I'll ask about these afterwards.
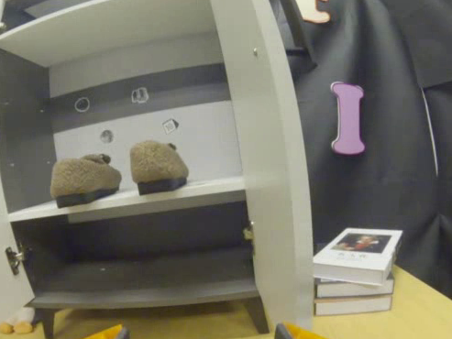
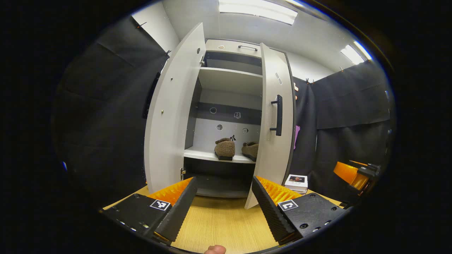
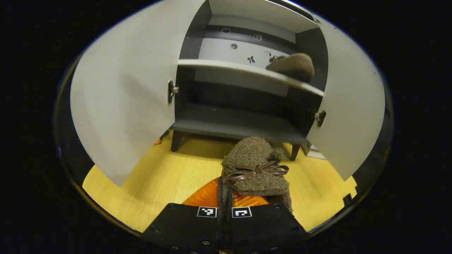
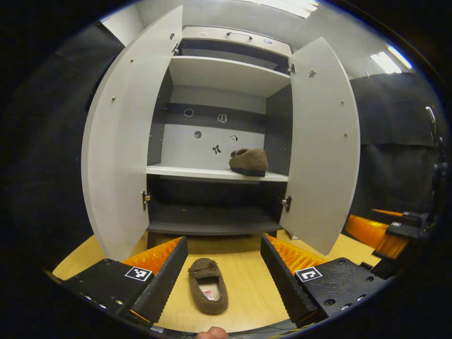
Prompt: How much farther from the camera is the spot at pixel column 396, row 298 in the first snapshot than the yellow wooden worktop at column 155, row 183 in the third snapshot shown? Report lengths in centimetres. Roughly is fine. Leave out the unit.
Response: 34

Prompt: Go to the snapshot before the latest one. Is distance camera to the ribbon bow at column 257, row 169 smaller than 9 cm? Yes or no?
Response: no

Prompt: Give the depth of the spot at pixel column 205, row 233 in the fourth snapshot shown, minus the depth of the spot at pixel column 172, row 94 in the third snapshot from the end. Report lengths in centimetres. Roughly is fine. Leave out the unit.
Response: 16

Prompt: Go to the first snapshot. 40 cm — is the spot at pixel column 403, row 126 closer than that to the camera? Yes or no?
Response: no

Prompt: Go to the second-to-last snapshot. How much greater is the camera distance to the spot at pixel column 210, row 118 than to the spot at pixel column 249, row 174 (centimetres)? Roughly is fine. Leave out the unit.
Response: 28

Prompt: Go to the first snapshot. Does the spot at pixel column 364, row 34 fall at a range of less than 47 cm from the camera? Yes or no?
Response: no

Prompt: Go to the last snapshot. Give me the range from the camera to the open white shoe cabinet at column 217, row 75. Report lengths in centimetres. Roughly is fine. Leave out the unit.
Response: 49

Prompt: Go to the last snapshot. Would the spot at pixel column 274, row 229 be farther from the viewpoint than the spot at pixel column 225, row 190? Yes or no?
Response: no

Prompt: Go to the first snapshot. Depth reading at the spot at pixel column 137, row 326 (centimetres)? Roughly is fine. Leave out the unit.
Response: 54

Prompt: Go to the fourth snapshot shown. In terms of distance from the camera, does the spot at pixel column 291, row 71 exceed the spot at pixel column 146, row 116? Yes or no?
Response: yes

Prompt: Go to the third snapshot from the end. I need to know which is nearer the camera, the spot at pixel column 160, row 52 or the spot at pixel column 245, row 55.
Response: spot at pixel column 245, row 55

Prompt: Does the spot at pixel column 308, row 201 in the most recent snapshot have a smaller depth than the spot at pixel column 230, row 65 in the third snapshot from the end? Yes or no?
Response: yes

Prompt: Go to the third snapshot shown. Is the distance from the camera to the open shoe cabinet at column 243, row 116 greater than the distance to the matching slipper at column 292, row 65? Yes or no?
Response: yes

